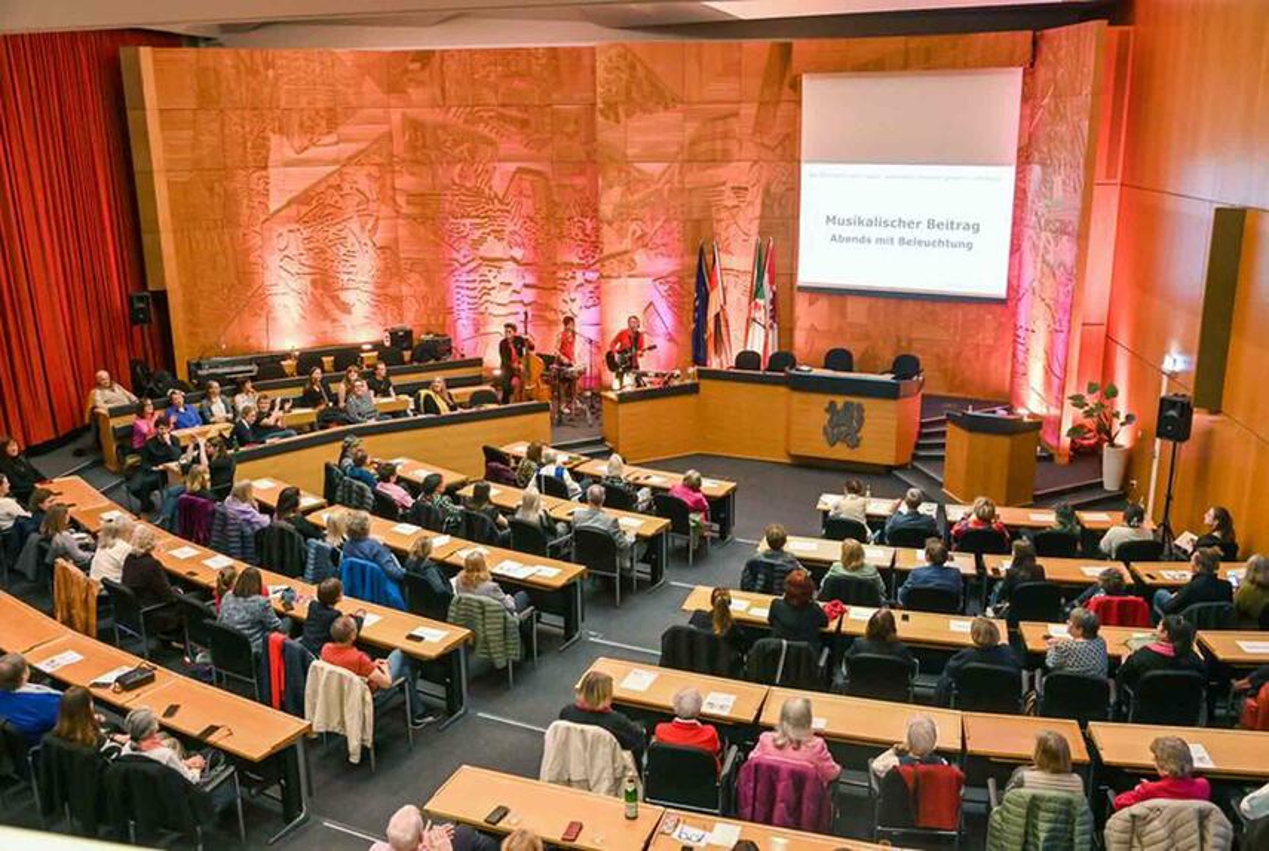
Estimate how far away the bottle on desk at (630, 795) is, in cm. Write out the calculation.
Edge pixels: (629, 775), (633, 820)
Actual size: about 21.9 cm
Size in the image = sqrt((633 - 629)^2 + (820 - 775)^2) = 45 px
Focal length: about 1060 px
Depth = focal length * actual size / size in the image = 1060 * 21.9 / 45 = 515.9 cm
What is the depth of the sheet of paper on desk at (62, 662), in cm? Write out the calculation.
Edge pixels: (38, 669), (79, 653)
Actual size: about 29.6 cm
Size in the image = sqrt((79 - 38)^2 + (669 - 653)^2) = 44 px
Depth = focal length * actual size / size in the image = 1060 * 29.6 / 44 = 713.1 cm
